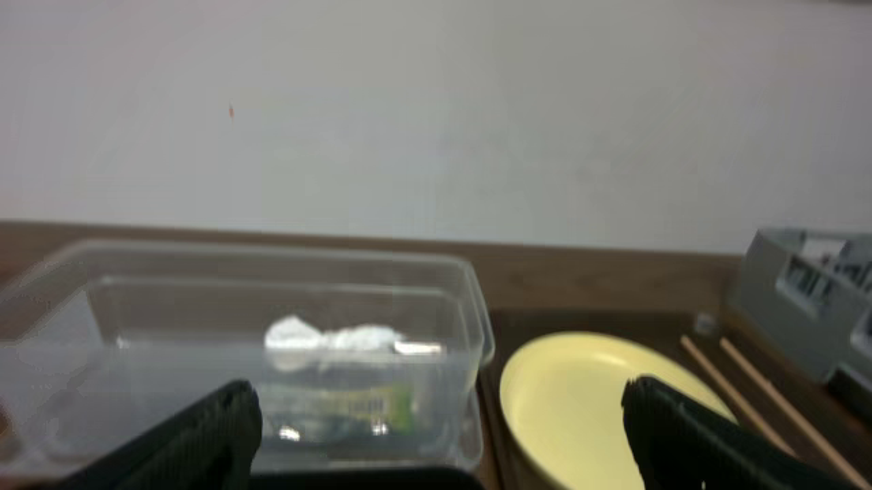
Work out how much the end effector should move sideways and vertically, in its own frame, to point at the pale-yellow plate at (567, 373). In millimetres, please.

right by 115 and down by 207

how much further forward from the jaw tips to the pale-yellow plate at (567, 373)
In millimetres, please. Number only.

237

